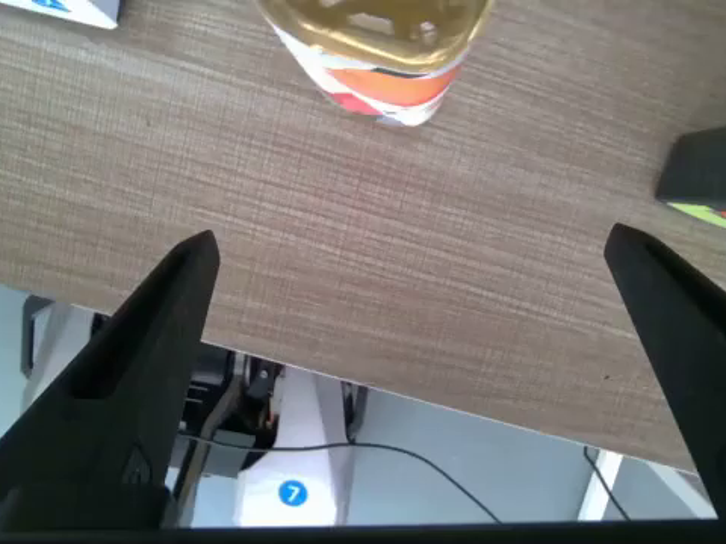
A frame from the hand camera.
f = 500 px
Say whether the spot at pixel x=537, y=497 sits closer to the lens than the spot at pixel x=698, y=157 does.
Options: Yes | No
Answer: No
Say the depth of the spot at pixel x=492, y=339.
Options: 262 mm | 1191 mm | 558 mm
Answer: 262 mm
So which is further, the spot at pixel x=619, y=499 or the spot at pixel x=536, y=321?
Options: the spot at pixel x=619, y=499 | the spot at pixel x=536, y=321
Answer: the spot at pixel x=619, y=499
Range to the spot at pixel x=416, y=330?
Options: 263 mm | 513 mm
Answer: 263 mm
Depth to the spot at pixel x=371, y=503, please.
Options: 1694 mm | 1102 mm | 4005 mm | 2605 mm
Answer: 1102 mm
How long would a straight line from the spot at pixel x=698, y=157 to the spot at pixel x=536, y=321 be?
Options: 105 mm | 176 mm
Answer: 105 mm
